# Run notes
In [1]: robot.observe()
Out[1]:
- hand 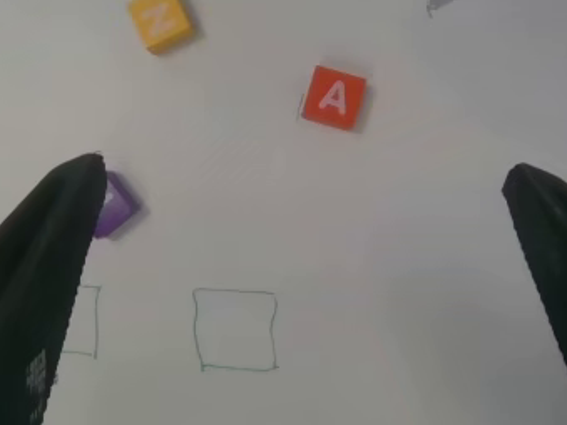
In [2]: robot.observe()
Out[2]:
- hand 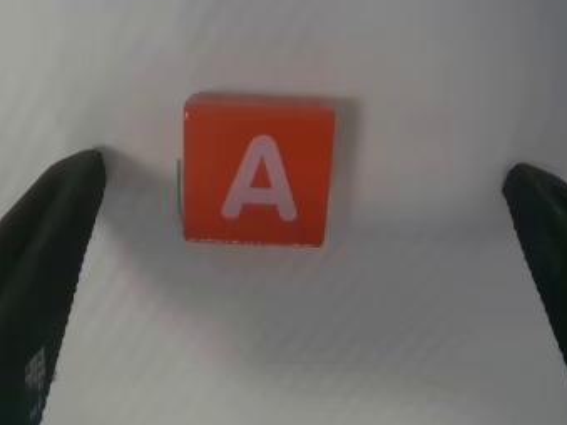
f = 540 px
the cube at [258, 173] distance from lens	110 mm
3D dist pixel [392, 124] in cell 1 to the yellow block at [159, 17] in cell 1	150 mm
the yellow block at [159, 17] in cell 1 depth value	310 mm
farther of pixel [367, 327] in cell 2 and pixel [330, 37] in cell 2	pixel [367, 327] in cell 2
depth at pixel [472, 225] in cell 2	133 mm
